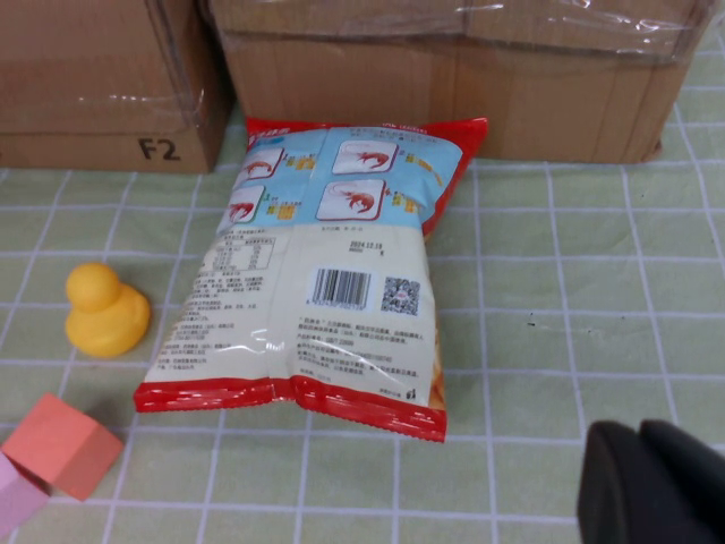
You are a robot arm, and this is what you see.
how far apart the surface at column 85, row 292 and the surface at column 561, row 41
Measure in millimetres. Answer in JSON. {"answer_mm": 297}
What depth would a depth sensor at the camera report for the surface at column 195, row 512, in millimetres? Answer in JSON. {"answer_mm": 348}
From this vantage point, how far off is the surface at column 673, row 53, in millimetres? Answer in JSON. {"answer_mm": 377}
